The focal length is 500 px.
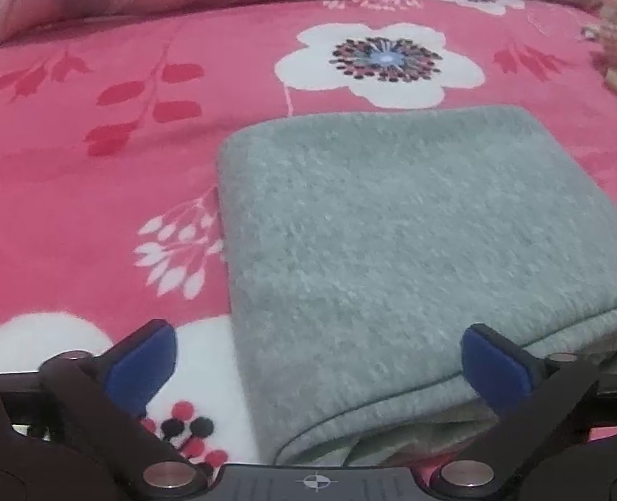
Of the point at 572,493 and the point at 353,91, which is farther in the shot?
the point at 353,91

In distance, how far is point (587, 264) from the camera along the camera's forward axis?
0.230 metres

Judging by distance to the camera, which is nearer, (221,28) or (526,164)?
(526,164)

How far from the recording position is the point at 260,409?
20.2 centimetres

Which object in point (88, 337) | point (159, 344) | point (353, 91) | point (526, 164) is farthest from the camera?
point (353, 91)

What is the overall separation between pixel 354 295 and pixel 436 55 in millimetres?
453

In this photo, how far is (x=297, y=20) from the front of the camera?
0.614m

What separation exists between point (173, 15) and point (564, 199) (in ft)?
1.849

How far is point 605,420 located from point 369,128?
10.06 inches

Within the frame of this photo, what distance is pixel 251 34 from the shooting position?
57.5 cm

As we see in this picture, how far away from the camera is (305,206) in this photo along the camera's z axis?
271mm

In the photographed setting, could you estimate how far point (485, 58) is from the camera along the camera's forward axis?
1.905 feet

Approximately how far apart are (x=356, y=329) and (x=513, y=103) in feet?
1.307

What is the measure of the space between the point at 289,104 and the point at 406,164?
7.50 inches

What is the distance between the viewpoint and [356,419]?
17.7 cm

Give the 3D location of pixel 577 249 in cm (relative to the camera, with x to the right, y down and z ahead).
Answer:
(14.1, 0.1, 23.9)

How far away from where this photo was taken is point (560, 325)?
0.201 m

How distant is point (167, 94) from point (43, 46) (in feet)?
0.788

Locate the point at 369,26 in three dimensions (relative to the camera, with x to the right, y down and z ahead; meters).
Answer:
(0.079, -0.294, 0.617)

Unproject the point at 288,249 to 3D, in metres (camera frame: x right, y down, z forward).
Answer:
(-0.010, 0.000, 0.249)

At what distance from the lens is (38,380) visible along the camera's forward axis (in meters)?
0.088

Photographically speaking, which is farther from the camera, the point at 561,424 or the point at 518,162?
the point at 518,162

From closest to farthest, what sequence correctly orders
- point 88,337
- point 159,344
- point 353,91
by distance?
point 159,344 < point 88,337 < point 353,91
